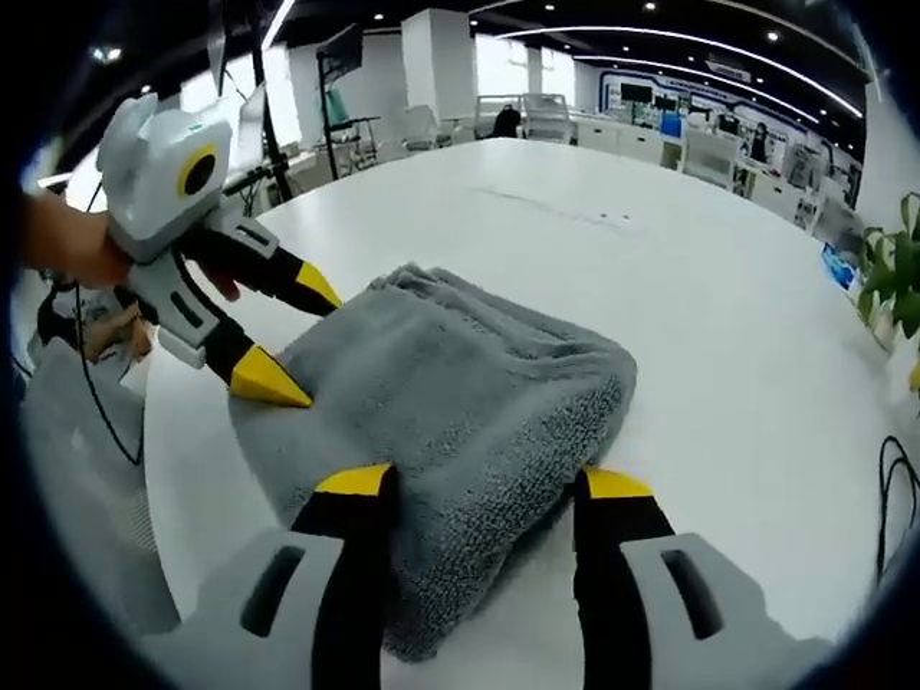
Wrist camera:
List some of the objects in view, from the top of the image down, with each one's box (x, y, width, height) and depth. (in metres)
1. office chair: [523, 93, 52, 52]; 2.211 m
2. office chair: [473, 95, 50, 44]; 2.427 m
3. office chair: [402, 105, 48, 49]; 2.831 m
4. white cabinet: [576, 118, 45, 36]; 2.070 m
5. white cabinet: [620, 126, 44, 39]; 1.847 m
6. office chair: [377, 139, 30, 25]; 2.871 m
7. gray towel: [230, 264, 407, 397]; 0.131 m

